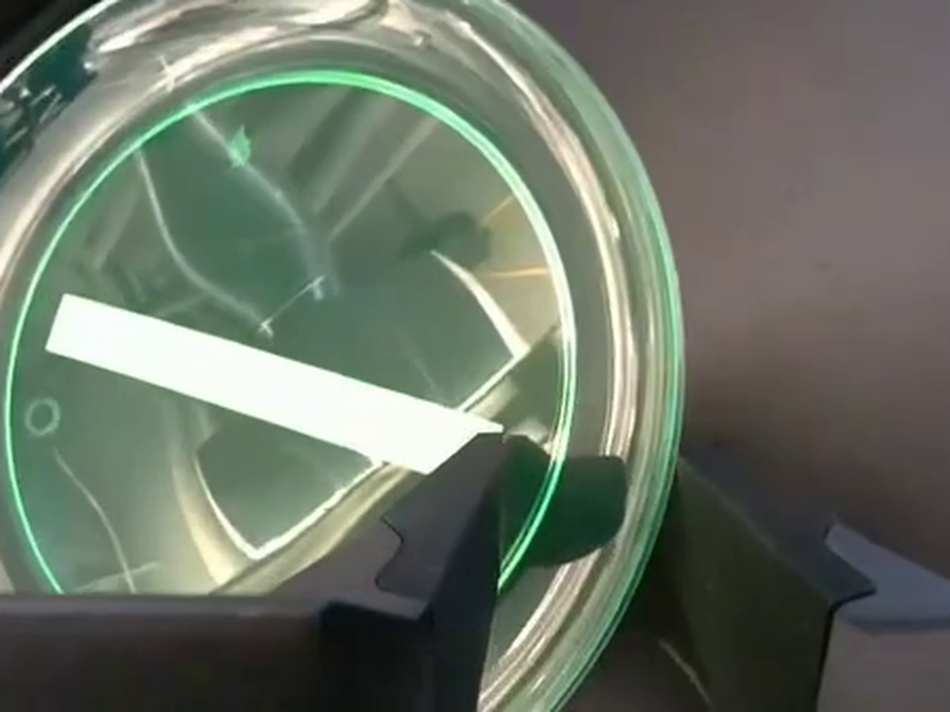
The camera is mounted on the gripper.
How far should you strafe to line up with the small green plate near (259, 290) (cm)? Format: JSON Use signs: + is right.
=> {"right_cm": -6.1}
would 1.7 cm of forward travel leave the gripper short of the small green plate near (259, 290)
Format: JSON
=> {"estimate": true}
